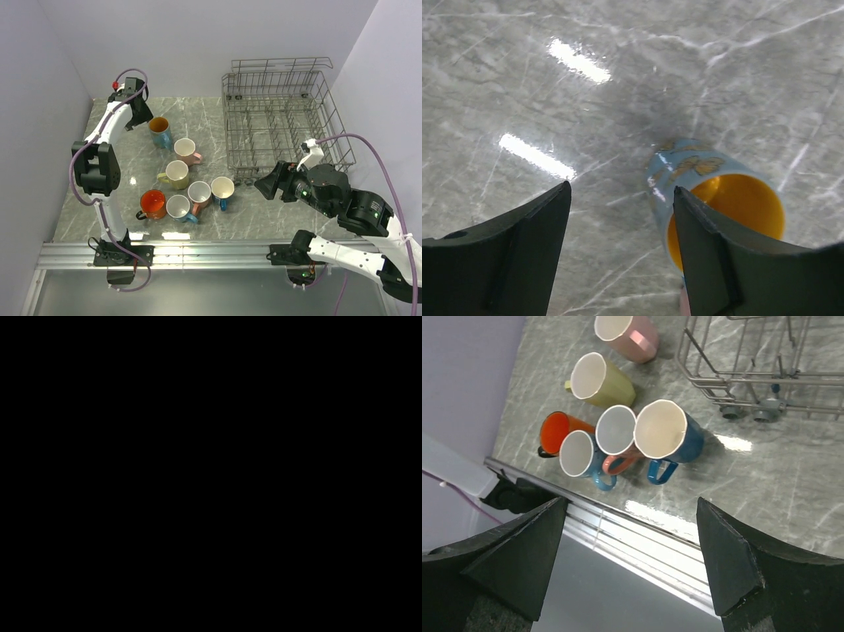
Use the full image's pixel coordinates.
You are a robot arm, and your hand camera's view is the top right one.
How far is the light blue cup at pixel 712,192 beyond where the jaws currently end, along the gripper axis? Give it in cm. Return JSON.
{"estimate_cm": 6.2}

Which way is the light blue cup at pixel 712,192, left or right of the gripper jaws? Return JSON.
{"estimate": "right"}

